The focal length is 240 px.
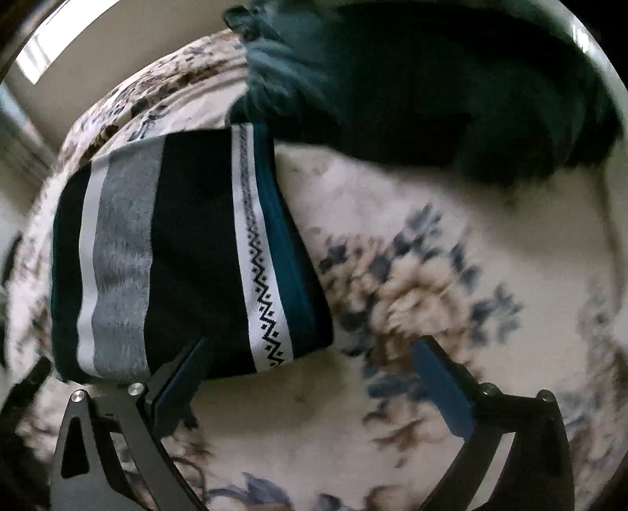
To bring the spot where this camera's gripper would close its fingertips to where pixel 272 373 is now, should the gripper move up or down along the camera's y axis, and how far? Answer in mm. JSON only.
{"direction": "down", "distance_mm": 46}

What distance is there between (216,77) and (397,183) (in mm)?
374

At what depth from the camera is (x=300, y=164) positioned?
0.746ft

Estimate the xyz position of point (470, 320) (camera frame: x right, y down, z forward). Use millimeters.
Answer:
(128, 45, 165)

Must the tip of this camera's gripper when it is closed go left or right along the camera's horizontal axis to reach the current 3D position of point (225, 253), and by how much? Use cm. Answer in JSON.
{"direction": "left", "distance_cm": 6.6}

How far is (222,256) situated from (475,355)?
0.704ft

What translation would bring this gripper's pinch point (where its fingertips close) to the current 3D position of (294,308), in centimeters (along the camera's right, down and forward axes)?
(-1.5, -0.9, 2.8)

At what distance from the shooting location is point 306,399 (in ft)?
0.538

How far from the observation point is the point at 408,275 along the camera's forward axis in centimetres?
18.4

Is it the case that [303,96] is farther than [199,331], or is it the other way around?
[303,96]

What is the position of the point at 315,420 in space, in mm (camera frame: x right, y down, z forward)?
(0, 118, 158)

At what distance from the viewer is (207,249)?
0.167 m

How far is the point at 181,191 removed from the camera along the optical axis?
0.180m

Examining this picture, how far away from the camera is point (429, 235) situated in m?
0.192

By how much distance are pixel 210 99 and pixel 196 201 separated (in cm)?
23.2

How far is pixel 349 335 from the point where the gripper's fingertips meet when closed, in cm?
5.6

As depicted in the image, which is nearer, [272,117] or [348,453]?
[348,453]

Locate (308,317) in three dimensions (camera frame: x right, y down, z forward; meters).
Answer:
(-0.004, 0.034, 0.158)

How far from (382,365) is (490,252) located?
14.4cm

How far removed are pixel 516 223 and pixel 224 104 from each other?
40.2cm

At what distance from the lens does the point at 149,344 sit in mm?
130

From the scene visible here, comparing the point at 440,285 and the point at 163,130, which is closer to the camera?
the point at 440,285

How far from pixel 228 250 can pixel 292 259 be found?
48 millimetres

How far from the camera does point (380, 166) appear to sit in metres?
0.221

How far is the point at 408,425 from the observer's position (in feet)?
0.486
